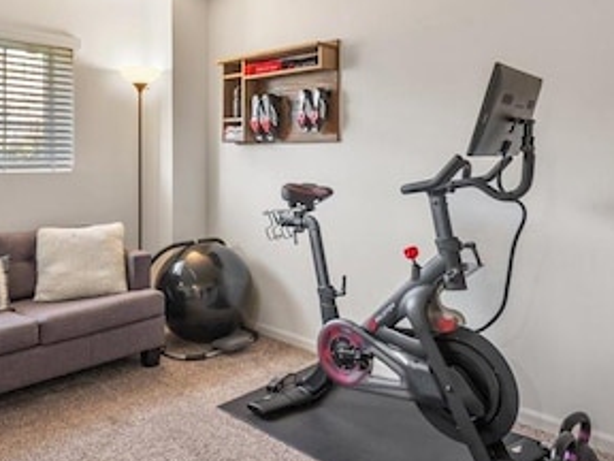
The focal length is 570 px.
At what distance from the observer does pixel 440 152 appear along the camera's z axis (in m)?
3.12

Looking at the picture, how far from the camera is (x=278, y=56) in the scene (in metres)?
3.75

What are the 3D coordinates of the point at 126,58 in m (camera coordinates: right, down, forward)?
(-1.41, -1.35, 4.20)

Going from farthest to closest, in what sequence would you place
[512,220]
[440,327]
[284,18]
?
[284,18] → [512,220] → [440,327]

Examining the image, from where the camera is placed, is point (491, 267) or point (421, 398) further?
point (491, 267)

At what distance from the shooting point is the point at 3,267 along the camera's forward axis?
10.6ft

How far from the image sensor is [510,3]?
9.14 feet

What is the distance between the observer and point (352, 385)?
280 centimetres

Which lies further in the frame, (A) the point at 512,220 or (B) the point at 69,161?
(B) the point at 69,161

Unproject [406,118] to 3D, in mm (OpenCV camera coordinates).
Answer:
(562, -659, 3253)

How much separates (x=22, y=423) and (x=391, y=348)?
71.3 inches

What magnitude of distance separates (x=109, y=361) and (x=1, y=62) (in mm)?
2084

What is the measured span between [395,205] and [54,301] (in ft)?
6.84

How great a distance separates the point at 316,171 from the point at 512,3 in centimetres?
154

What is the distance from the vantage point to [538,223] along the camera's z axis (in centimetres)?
280

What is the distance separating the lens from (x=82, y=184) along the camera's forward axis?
4046 millimetres

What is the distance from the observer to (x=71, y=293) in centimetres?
336

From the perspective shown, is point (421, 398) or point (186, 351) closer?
point (421, 398)

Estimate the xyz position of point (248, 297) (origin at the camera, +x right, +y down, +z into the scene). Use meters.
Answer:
(-0.45, 0.47, 4.27)

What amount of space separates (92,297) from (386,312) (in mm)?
1821

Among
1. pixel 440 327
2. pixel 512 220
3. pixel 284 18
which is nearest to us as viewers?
pixel 440 327

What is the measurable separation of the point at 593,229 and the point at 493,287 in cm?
55

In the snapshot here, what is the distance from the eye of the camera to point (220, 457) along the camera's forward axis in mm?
2578
